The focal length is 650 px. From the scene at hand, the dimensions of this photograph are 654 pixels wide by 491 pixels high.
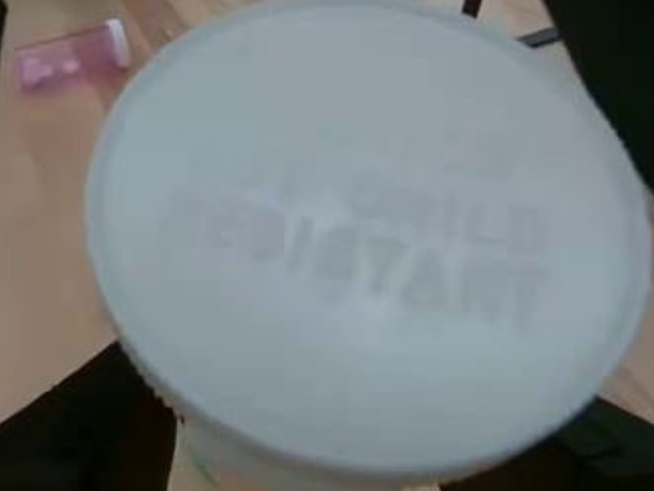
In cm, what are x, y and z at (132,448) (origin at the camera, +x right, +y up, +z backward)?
(-2.3, -2.4, -7.3)

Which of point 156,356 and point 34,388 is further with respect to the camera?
point 34,388

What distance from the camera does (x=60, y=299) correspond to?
0.249 m

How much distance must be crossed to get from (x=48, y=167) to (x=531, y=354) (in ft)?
0.969

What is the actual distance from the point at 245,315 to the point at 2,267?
0.812ft

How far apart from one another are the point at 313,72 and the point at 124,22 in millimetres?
383

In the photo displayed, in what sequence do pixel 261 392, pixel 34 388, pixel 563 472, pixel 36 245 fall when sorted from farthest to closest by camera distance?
1. pixel 36 245
2. pixel 34 388
3. pixel 563 472
4. pixel 261 392

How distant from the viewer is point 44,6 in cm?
39.8

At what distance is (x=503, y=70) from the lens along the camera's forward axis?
0.059 m

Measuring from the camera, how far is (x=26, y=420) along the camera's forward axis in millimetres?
63

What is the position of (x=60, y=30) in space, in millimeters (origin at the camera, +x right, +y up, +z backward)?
(-168, 136, -382)

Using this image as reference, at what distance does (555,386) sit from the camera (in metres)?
0.049

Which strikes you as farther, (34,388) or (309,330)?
(34,388)

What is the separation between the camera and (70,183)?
0.293m

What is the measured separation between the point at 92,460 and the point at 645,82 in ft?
0.217

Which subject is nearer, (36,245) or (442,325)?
(442,325)

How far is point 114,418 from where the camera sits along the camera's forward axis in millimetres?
65

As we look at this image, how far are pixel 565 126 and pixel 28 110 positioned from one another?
13.03 inches

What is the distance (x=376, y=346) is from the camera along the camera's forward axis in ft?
0.151

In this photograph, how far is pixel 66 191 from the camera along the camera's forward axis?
289 mm

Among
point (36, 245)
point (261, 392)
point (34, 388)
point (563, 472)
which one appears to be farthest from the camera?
point (36, 245)

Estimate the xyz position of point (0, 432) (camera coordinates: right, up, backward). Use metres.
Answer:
(-0.033, -0.019, -0.061)
